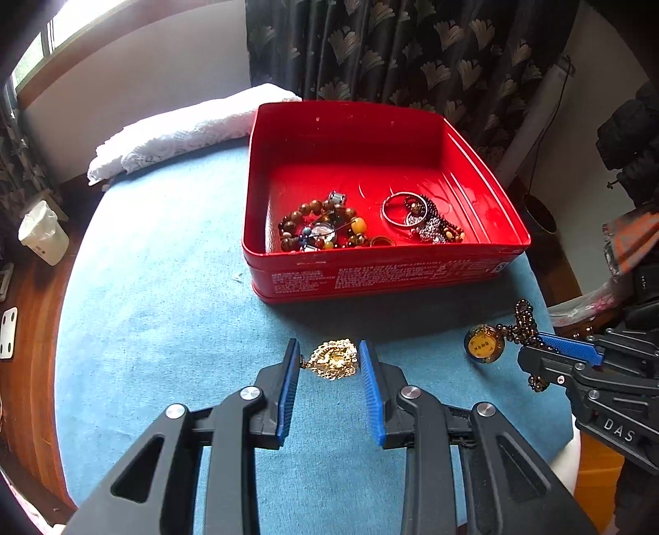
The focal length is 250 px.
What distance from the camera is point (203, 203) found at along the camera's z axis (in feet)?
0.798

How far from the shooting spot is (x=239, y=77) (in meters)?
0.672

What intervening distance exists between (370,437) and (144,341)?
0.198 m

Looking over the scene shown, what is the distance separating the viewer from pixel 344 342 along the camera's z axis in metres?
0.127

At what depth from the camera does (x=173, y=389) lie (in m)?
0.156

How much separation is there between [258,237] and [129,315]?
14.3 cm

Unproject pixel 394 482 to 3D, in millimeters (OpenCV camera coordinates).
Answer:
(48, 151, 139)

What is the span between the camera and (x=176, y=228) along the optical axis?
8.86 inches

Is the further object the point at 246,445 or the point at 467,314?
the point at 467,314

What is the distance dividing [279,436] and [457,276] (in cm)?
19.8

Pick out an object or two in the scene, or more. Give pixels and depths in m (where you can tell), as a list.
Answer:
- folded white lace cloth [185,128]
- gold chain necklace [334,357]
- white bin [43,237]
- silver bangle [402,208]
- red tin box [371,274]: 0.176 m

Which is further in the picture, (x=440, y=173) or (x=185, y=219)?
(x=440, y=173)

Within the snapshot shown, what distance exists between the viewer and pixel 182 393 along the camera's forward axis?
15.6 cm

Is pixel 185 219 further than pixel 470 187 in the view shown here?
No

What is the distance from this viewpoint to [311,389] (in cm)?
17.2

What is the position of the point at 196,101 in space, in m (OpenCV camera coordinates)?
(-0.543, -0.726, 0.730)

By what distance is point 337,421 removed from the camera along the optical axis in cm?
16.1

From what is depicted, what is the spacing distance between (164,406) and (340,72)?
3.067ft
